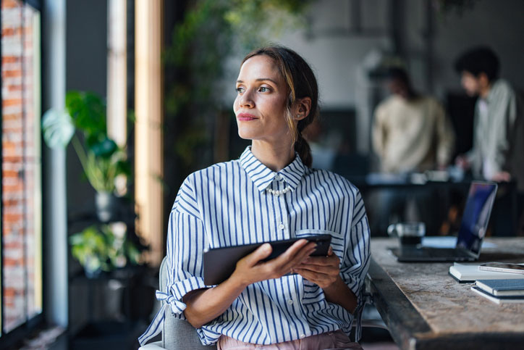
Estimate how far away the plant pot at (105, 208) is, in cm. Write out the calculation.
Edges: (105, 191), (105, 222)
Physical span ≈ 15.2 cm
Span in the image = 222 - 191 = 31 px
Focal length ≈ 540 px
Depth = focal length * physical span / span in the image = 540 * 15.2 / 31 = 264.8 cm
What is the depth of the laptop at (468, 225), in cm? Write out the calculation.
Edges: (400, 262), (497, 184)
Physical span ≈ 36.1 cm
Span in the image = sqrt((497 - 400)^2 + (262 - 184)^2) = 124 px
Depth = focal length * physical span / span in the image = 540 * 36.1 / 124 = 157.2 cm
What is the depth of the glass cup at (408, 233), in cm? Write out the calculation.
Edges: (387, 233), (425, 233)
Physical span ≈ 11.8 cm
Span in the image = 425 - 387 = 38 px
Depth = focal length * physical span / span in the image = 540 * 11.8 / 38 = 167.7 cm
